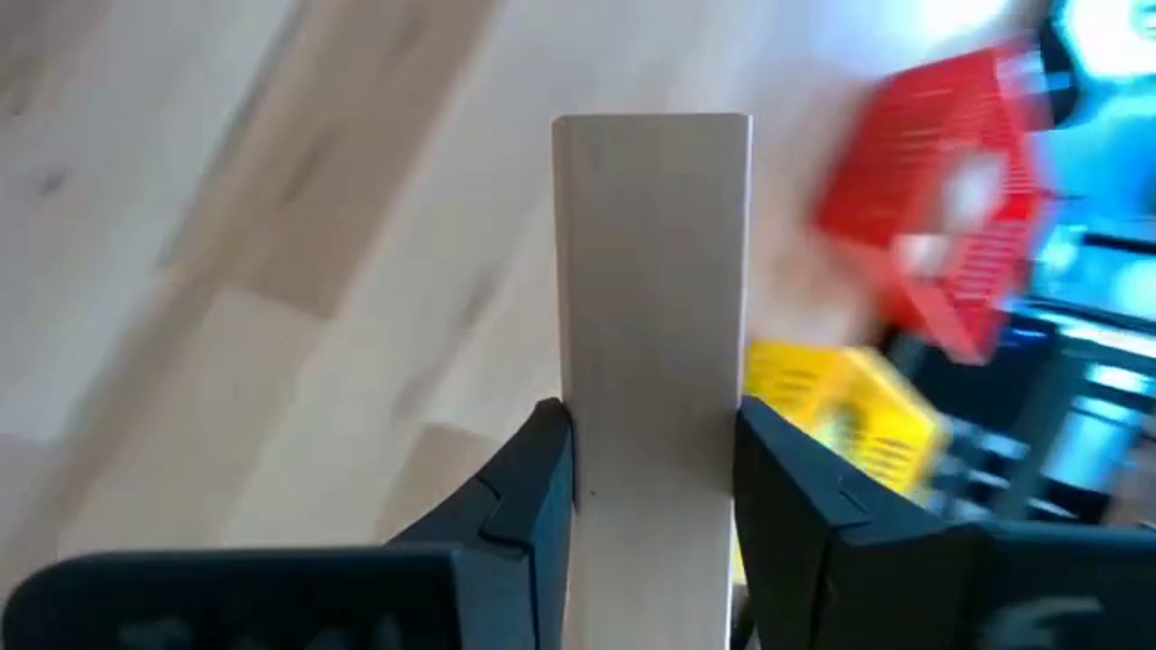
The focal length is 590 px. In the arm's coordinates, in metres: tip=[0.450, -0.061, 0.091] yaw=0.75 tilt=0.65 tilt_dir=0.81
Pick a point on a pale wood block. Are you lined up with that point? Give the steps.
Pale wood block: pixel (652, 170)
Going straight down, the gripper lands at: (431, 308)
Offset right in the image ≈ -0.007 m, after correcting for the viewing angle (in raw pixels, the point is right of the landing spot)
Offset up in the image ≈ 0.047 m
Image right, in the arm's axes = (cos(yaw), sin(yaw)) = (cos(0.75), sin(0.75)) = (0.732, 0.682)
Image up, in the arm's axes = (-sin(yaw), cos(yaw)) = (-0.682, 0.732)
Move = offset right × image right + offset up × image up = -0.007 × (0.732, 0.682) + 0.047 × (-0.682, 0.732) = (-0.037, 0.030) m
Target = tip + move = (0.450, -0.061) + (-0.037, 0.030) = (0.413, -0.031) m
Distance to move = √((-0.037)² + 0.030²) = 0.048 m
Lined up (within 0.02 m)? 0.048 ≥ 0.02, so no
